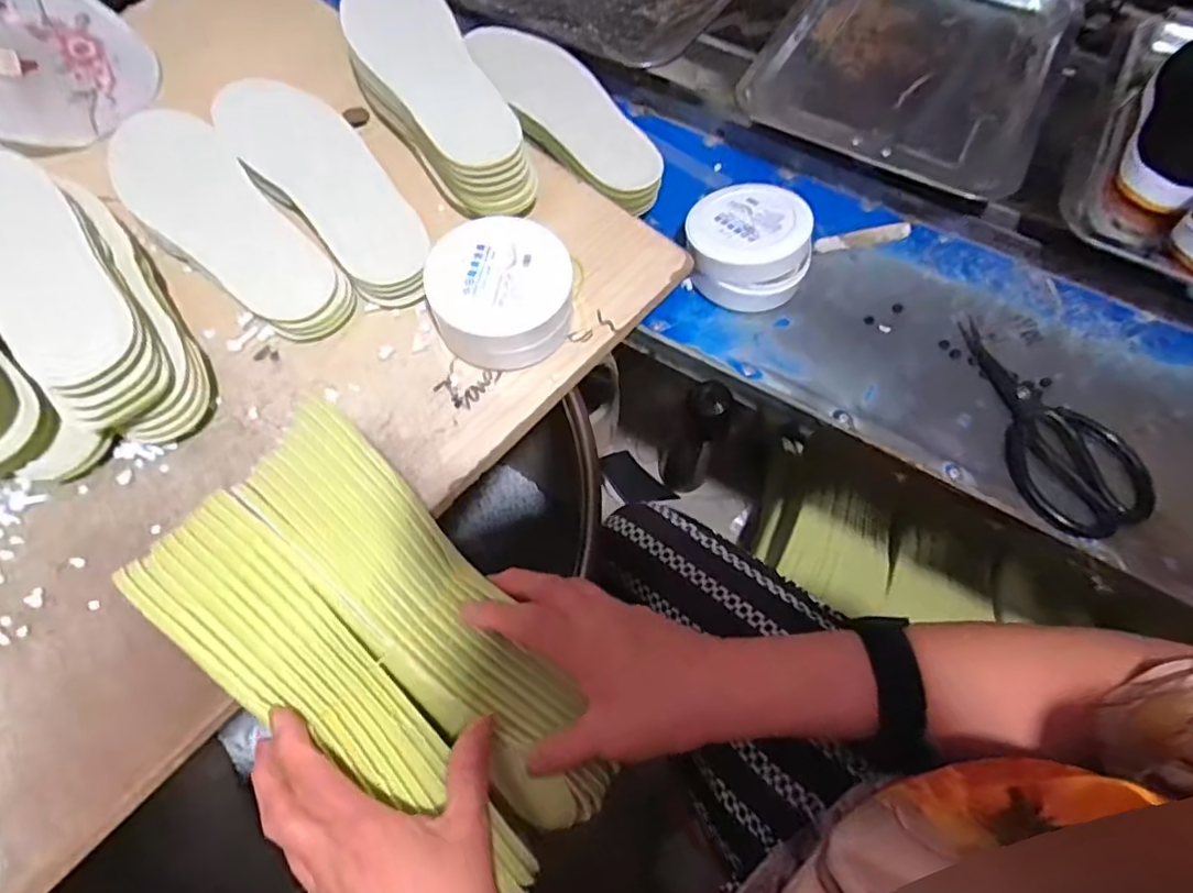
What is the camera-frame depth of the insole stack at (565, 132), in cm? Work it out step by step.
Opposite edges: (475, 28), (653, 206)
True size across the view ≈ 23.5 cm
Size in the image = √((653 − 475)² + (206 − 28)²) = 252 px
Focal length ≈ 630 px
Distance from the camera = focal length × true size / size in the image = 630 × 23.5 / 252 = 58.8 cm
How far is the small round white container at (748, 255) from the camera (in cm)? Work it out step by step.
Opposite edges: (684, 232), (813, 232)
True size across the view ≈ 11.3 cm
Size in the image = 813 − 684 = 129 px
Distance from the camera = focal length × true size / size in the image = 630 × 11.3 / 129 = 55.2 cm
